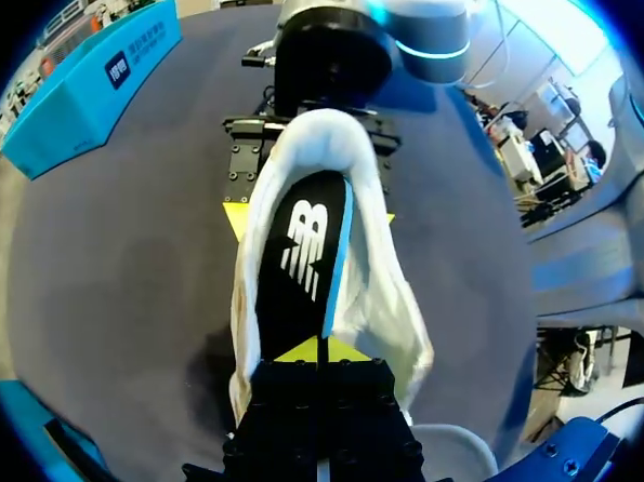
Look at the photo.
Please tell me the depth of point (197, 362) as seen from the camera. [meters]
Estimated at 0.152 m.
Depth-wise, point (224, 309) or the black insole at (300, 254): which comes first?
It looks like the black insole at (300, 254) is nearer.
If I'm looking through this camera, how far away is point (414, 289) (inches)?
Its depth is about 8.0 in.
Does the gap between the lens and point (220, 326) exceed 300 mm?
no
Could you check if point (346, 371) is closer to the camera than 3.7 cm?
no
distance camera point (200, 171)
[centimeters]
Around 20.4 cm.
